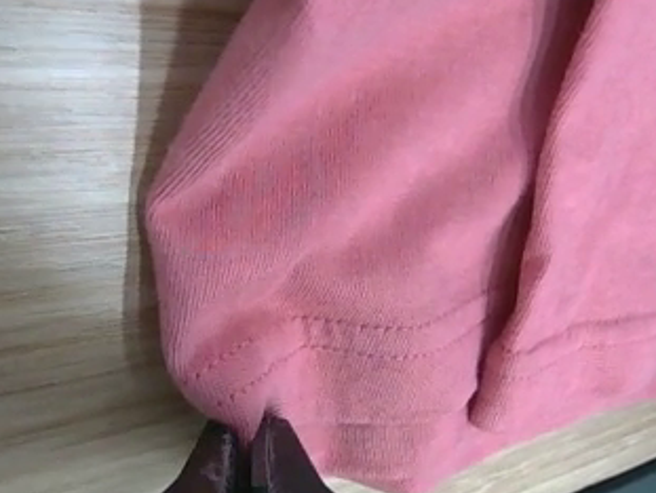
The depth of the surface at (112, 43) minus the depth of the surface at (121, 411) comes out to -0.02 m.
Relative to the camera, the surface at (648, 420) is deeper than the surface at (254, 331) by 0.12 m.
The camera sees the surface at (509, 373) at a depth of 0.18 m.
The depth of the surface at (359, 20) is 0.12 m.
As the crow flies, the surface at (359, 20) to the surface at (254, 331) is 0.05 m.
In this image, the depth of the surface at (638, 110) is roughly 0.18 m.
